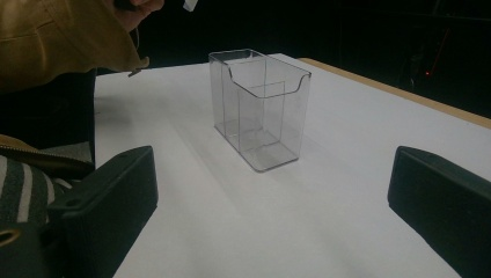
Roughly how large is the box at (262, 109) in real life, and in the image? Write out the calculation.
Real span ≈ 14.7 cm
Edges: (258, 52), (268, 169)
Span in the image = sqrt((268 - 258)^2 + (169 - 52)^2) = 117 px
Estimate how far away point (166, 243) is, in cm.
19.4
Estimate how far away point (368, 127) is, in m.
0.368
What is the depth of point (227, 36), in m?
1.033
